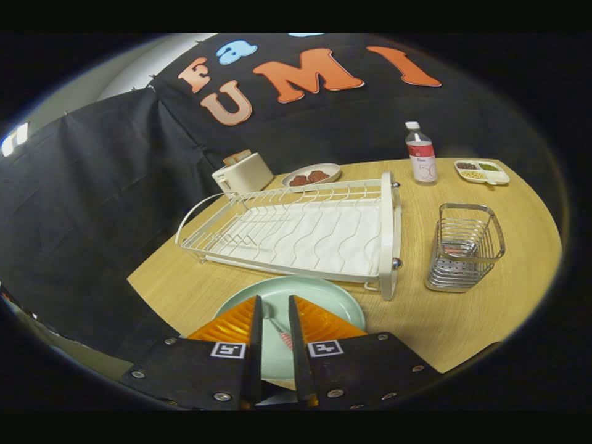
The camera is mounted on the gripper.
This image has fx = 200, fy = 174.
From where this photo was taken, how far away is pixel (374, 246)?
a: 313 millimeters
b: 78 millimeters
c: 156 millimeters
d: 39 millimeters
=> a
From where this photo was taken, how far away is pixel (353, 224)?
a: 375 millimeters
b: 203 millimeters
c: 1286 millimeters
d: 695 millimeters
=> a
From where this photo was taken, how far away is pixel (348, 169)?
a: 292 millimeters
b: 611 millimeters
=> b
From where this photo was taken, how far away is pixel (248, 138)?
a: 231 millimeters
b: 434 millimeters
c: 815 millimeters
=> c
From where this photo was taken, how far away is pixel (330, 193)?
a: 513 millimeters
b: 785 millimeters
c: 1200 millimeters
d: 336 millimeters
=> a
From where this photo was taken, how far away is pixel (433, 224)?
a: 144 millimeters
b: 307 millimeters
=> b
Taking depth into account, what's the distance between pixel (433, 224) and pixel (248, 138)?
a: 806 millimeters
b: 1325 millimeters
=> a
